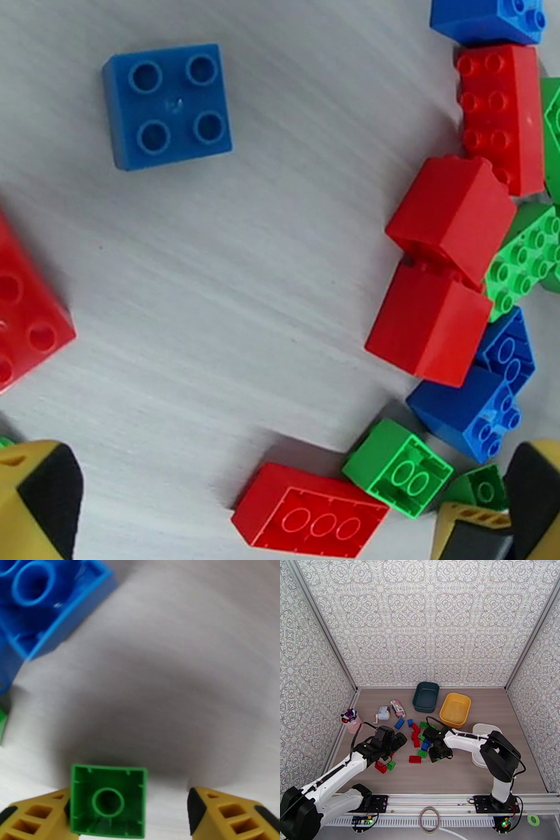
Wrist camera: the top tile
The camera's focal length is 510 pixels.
How far left/right, up/down and in/out from the fingertips is the blue square brick @ column 169, row 107?
Left: 3.1 cm; up: 5.6 cm; forward: 7.9 cm

